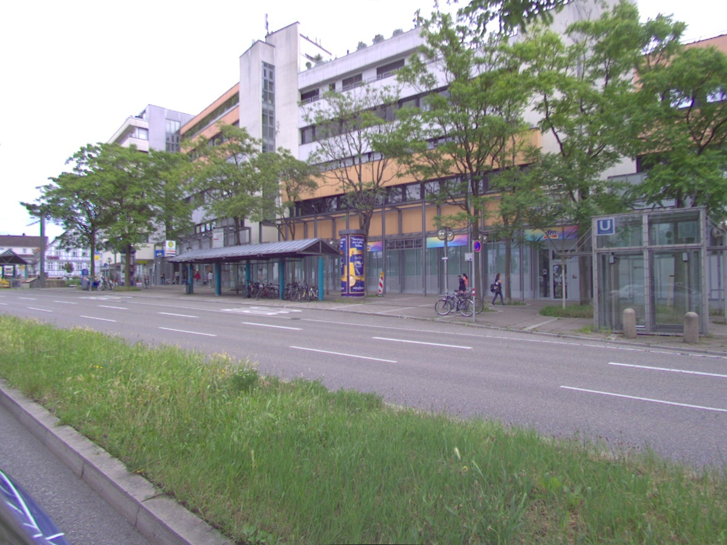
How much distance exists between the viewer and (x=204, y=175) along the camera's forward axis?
32.5 metres

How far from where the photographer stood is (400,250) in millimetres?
32108

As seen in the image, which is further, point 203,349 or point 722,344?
point 722,344

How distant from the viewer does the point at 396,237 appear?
3523cm

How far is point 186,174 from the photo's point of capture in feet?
116

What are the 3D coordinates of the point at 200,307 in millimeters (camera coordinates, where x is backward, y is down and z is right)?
(-26365, 1958, -9342)

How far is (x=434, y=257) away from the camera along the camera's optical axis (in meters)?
33.2

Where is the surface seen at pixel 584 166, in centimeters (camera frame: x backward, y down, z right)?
(-1853, -426, 920)

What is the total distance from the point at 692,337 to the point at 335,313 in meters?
14.6

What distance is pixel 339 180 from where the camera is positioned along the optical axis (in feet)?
103

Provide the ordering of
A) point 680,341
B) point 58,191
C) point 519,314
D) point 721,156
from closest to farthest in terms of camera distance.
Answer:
point 680,341, point 721,156, point 519,314, point 58,191

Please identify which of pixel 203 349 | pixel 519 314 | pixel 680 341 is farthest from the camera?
pixel 519 314

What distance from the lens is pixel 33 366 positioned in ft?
21.2

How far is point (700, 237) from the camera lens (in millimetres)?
14124

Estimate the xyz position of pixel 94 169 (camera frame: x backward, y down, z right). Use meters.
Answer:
(-38.21, -8.28, -22.19)

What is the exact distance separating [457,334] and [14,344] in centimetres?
1120

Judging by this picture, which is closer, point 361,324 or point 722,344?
point 722,344

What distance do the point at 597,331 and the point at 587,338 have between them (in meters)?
0.85

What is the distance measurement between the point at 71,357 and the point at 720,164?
55.4 ft

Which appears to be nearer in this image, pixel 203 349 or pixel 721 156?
pixel 203 349

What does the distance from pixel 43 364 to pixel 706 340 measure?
1452cm

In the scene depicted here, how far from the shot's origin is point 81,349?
7311 millimetres

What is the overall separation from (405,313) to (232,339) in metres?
10.3
